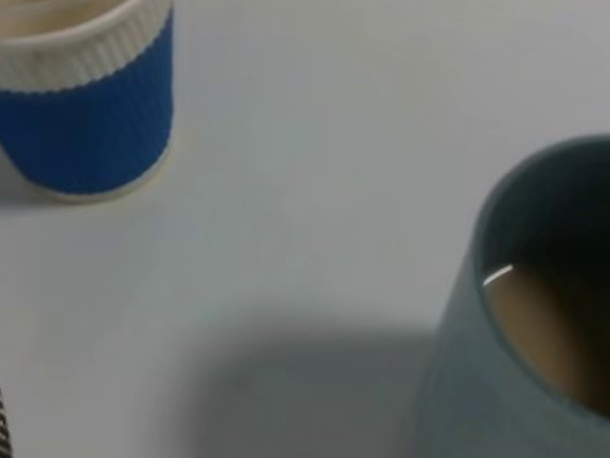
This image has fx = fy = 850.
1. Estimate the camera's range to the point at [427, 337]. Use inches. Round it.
10 in.
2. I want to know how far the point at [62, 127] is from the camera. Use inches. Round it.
10 in from the camera.
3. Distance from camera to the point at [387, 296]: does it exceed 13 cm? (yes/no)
yes
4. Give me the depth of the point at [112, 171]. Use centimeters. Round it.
Roughly 27 cm.
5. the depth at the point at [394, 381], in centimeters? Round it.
24 cm or so.
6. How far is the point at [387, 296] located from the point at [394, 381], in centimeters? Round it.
My estimate is 3 cm.
